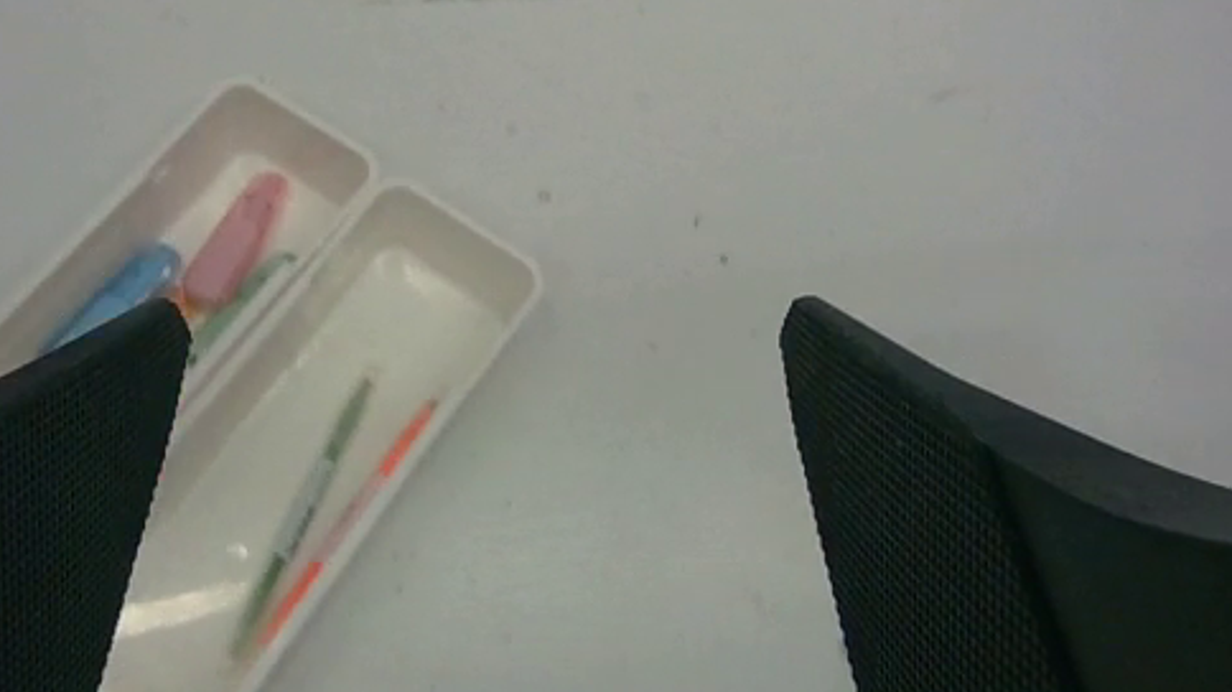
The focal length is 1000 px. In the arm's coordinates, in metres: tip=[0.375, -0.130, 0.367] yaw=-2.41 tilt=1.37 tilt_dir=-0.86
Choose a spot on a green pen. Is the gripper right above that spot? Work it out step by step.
Green pen: at (314, 489)
Spot straight below the gripper: (415, 647)
Offset right in the picture ~ -0.053 m
Offset up in the picture ~ 0.069 m
Picture right, in the arm's axes = (cos(yaw), sin(yaw)) = (cos(-2.41), sin(-2.41)) = (-0.744, -0.668)
Picture up, in the arm's axes = (-sin(yaw), cos(yaw)) = (0.668, -0.744)
Move = offset right * picture right + offset up * picture up = -0.053 * (-0.744, -0.668) + 0.069 * (0.668, -0.744) = (0.086, -0.016) m
New position = tip + move = (0.375, -0.130) + (0.086, -0.016) = (0.461, -0.146) m
Distance to move = sqrt(0.086**2 + (-0.016)**2) = 0.087 m
Lined up (within 0.02 m)? 0.087 >= 0.02, so no
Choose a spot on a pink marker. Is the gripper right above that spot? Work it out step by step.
Pink marker: at (232, 235)
Spot straight below the gripper: (415, 647)
Offset right in the picture ~ -0.105 m
Offset up in the picture ~ 0.194 m
Picture right, in the arm's axes = (cos(yaw), sin(yaw)) = (cos(-2.41), sin(-2.41)) = (-0.744, -0.668)
Picture up, in the arm's axes = (-sin(yaw), cos(yaw)) = (0.668, -0.744)
Move = offset right * picture right + offset up * picture up = -0.105 * (-0.744, -0.668) + 0.194 * (0.668, -0.744) = (0.208, -0.074) m
New position = tip + move = (0.375, -0.130) + (0.208, -0.074) = (0.583, -0.204) m
Distance to move = sqrt(0.208**2 + (-0.074)**2) = 0.221 m
Lined up (within 0.02 m)? 0.221 >= 0.02, so no
